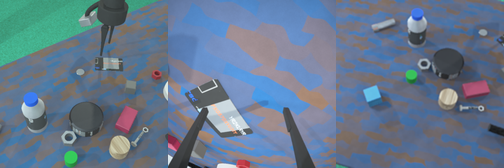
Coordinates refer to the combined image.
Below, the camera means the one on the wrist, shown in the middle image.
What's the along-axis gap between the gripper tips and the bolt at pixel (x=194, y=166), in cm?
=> 0.8 centimeters
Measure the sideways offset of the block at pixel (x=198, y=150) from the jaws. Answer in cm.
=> left 8.9 centimeters
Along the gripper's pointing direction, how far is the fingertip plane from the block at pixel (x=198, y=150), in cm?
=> 0.7 centimeters
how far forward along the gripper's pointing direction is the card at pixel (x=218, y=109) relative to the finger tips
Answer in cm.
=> 2.1 centimeters
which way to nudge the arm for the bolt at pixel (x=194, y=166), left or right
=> left
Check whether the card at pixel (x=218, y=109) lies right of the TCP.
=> no
